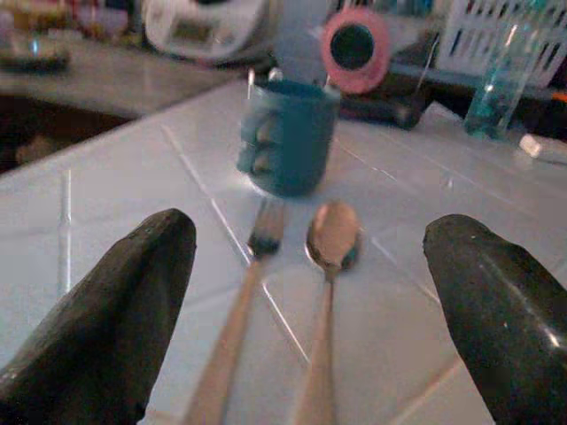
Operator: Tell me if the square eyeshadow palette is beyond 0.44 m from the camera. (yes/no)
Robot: I'd need a view that shows the square eyeshadow palette, and this one doesn't.
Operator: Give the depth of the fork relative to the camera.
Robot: Roughly 0.215 m
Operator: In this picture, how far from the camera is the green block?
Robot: I'd need a view that shows the green block, and this one doesn't.
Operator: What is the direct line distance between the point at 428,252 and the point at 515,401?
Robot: Roughly 0.041 m
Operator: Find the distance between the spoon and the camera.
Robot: Roughly 0.229 m
